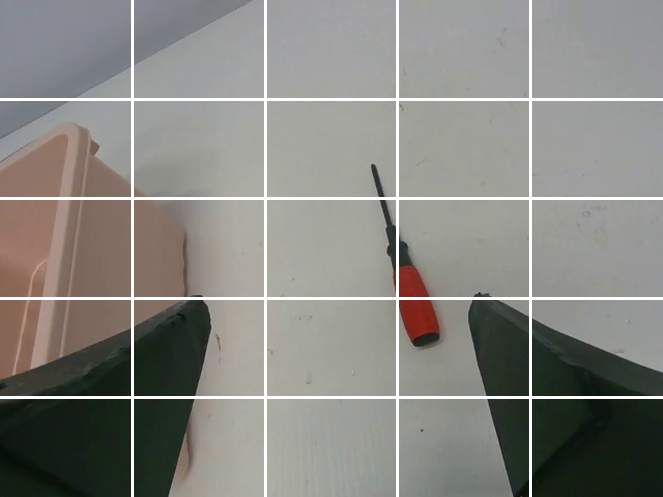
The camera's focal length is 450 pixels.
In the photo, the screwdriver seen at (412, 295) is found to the right of the gripper.
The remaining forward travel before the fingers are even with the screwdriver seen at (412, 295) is 0.089 meters.
